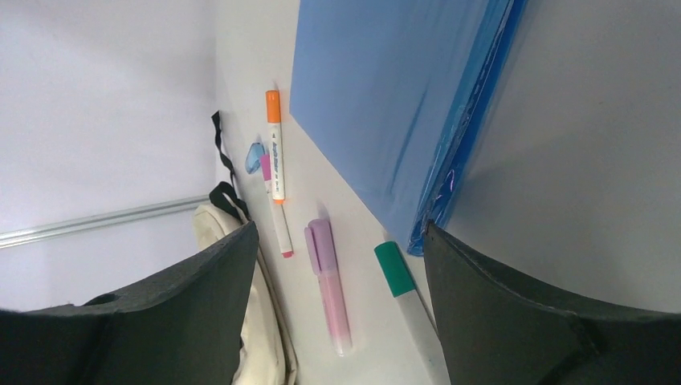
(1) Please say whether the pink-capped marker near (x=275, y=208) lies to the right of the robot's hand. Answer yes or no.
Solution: no
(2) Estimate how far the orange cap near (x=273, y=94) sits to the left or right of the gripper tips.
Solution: left by 0.065 m
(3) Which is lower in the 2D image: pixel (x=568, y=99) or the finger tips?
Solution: the finger tips
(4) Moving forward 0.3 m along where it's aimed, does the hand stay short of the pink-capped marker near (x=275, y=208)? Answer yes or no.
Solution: no
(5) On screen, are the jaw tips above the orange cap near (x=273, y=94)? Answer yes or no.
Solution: no
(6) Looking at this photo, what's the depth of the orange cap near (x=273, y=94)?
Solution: ~0.331 m
